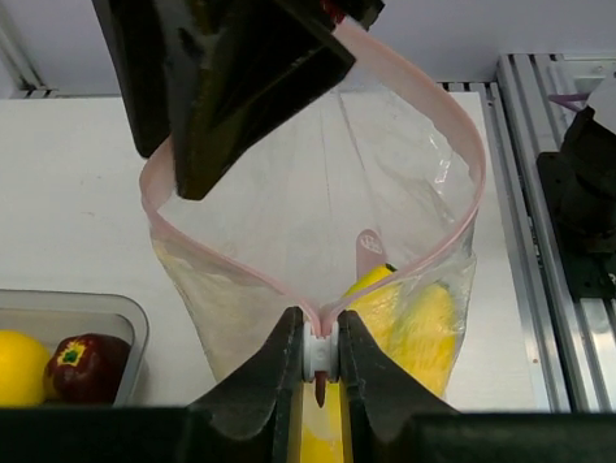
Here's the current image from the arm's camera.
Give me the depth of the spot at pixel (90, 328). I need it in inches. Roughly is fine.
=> 18 inches
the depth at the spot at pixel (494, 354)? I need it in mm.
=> 462 millimeters
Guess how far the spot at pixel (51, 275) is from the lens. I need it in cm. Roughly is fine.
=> 57 centimeters
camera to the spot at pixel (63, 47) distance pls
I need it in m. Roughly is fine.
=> 0.79 meters
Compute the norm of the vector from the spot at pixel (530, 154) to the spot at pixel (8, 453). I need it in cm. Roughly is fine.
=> 66 centimeters
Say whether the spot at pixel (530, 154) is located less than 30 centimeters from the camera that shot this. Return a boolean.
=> false
